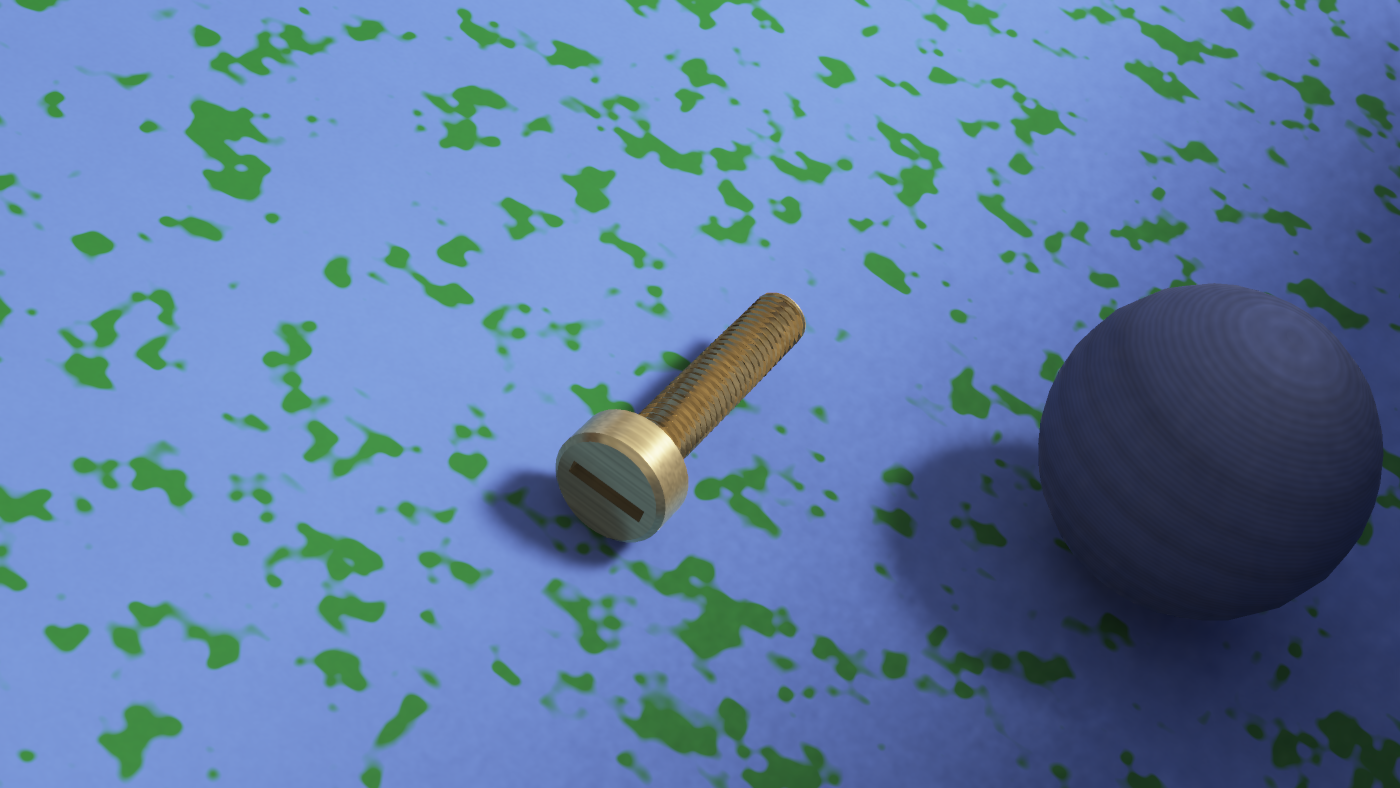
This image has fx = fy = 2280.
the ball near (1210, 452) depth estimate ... 10.6 inches.
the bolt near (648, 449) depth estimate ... 10.4 inches.
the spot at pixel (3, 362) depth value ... 10.2 inches.
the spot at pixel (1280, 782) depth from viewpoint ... 11.3 inches.
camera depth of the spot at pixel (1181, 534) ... 10.7 inches.
